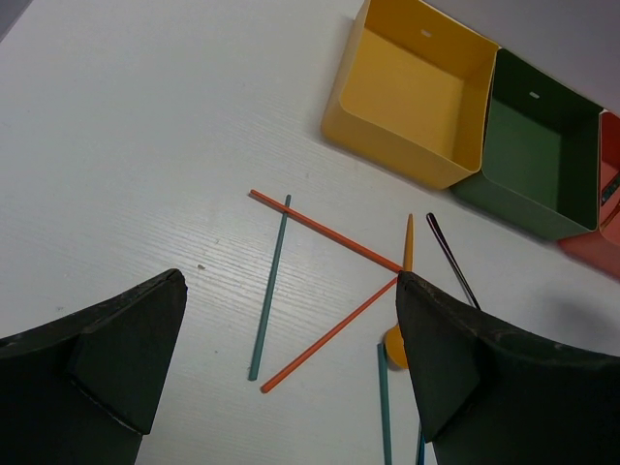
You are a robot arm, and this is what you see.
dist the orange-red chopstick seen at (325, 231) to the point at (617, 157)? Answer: 51.7 centimetres.
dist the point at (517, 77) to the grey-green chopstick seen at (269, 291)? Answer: 45.0 centimetres.
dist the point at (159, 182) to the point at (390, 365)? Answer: 29.8 centimetres.
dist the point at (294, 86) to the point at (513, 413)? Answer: 43.5 centimetres.
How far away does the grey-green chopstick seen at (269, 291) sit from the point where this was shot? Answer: 37.2 centimetres.
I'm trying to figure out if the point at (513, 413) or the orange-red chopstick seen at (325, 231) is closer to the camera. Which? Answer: The point at (513, 413).
